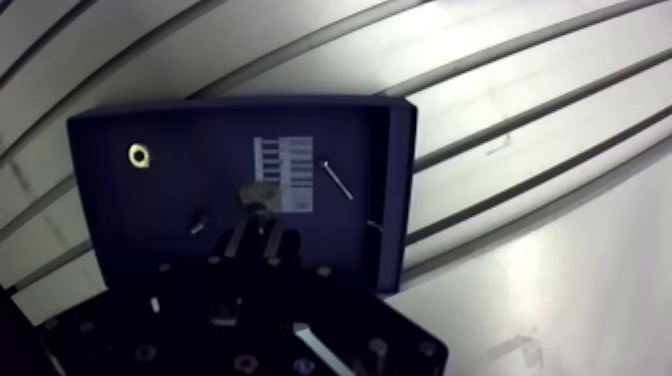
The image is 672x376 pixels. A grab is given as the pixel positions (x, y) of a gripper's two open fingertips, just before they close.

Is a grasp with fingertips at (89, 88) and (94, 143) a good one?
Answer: No

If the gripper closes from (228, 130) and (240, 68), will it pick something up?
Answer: Yes

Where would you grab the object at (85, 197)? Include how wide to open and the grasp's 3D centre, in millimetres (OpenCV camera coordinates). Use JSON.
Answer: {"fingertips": [[232, 77], [233, 121]], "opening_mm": 26, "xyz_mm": [-58, -58, 215]}

